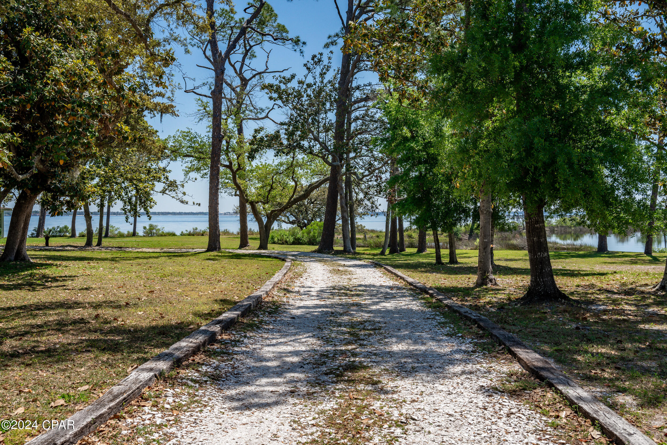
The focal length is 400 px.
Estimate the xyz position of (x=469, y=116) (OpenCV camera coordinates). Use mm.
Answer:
(2579, -2018, 7680)

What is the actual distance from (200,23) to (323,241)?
15306mm

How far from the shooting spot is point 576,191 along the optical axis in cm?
635

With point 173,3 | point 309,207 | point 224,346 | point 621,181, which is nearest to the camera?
point 224,346

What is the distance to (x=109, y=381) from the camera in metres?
3.75

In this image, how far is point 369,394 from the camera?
3816 millimetres

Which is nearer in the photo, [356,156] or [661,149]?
[661,149]

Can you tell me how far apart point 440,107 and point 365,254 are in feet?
57.0

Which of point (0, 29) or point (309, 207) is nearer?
point (0, 29)

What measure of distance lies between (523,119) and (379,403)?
5.84 m

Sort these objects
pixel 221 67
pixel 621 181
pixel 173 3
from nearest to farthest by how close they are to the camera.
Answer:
pixel 621 181 < pixel 173 3 < pixel 221 67

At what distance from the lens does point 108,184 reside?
17.5 m

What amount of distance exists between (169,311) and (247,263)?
889 cm

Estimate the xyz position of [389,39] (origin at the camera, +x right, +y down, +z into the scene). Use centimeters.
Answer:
(144, -472, 1045)

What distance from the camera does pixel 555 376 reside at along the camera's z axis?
13.1ft

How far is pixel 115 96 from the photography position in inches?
441

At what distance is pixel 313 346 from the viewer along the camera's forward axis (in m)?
5.43

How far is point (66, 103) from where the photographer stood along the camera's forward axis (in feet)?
29.4

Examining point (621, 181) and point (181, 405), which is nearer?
point (181, 405)

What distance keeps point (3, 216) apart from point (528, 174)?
36.4 metres

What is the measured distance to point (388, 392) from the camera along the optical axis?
3.88 meters

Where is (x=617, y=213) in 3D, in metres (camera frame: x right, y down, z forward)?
(5.21, -0.16, 7.41)

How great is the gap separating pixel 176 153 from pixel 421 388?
26687 millimetres
